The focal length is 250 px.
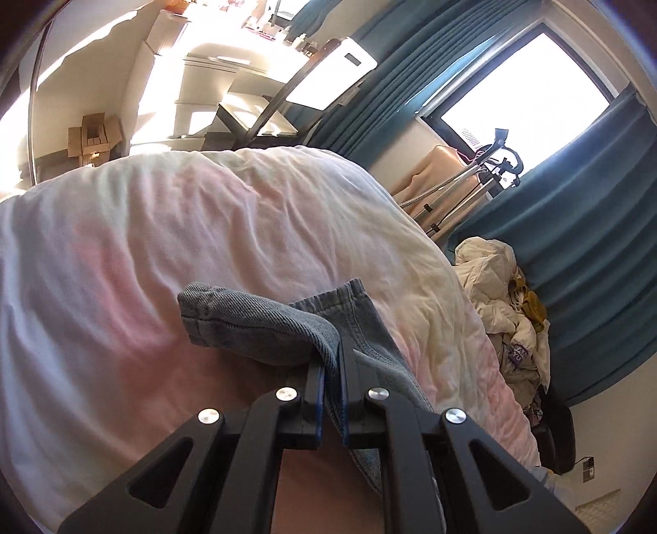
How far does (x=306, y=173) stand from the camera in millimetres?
329

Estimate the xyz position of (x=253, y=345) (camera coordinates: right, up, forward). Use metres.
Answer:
(-0.039, -0.033, 0.124)

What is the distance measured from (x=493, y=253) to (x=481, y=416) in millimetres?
809

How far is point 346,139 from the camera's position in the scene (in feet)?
4.560

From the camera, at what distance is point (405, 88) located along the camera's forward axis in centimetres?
107.9

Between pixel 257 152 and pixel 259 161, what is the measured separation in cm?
3.5

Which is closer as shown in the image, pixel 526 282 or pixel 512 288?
pixel 512 288

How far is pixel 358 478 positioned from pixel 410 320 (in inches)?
8.33

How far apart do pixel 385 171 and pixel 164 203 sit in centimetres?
147.4

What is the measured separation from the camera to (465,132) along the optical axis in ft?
3.916

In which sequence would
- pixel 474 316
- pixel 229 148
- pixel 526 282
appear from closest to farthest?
pixel 474 316 → pixel 229 148 → pixel 526 282

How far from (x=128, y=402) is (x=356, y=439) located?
13.9 centimetres

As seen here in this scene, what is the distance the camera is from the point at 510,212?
107.0 cm

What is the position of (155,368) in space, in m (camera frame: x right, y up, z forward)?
(-0.112, -0.057, 0.128)

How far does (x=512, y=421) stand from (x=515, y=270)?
0.912 m

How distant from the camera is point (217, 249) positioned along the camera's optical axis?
19.7 cm

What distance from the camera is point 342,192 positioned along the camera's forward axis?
14.24 inches

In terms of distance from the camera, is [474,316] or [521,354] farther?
[521,354]

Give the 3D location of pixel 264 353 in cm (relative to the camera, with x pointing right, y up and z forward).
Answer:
(-3.4, -3.9, 12.8)

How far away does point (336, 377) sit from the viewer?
10.3cm

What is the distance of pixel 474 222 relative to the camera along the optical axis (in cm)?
120.4

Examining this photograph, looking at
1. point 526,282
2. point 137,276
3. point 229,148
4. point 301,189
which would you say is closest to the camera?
point 137,276

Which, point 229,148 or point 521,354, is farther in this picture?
point 229,148
